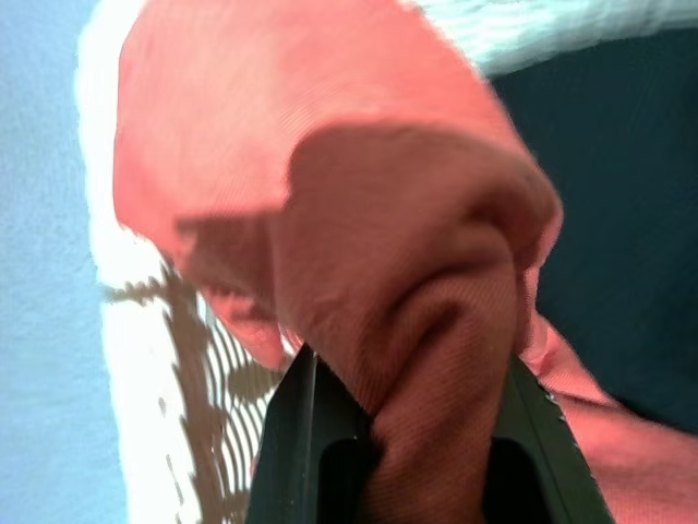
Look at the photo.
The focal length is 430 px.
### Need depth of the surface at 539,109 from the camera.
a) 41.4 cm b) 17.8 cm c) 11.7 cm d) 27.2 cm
b) 17.8 cm

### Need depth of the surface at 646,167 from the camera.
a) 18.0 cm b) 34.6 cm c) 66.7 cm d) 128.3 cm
a) 18.0 cm

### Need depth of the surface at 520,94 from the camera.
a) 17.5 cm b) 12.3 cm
a) 17.5 cm

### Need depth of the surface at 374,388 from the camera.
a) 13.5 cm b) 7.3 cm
b) 7.3 cm

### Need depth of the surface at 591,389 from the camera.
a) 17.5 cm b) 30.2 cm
a) 17.5 cm

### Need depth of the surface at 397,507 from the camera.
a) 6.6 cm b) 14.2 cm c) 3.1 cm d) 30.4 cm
a) 6.6 cm

